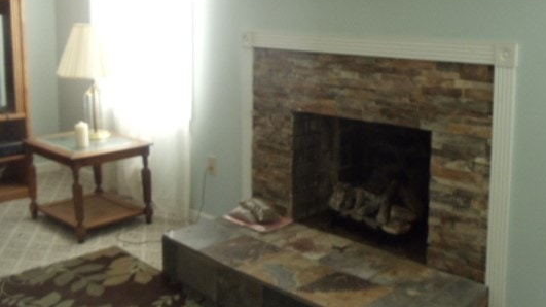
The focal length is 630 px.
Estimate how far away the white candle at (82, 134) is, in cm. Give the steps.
Edge pixels: (81, 120), (83, 148)
Real size ≈ 15.6 cm
Apparent size = √((83 − 81)² + (148 − 120)²) = 28 px
Depth = focal length × real size ÷ apparent size = 630 × 15.6 ÷ 28 = 351.0 cm
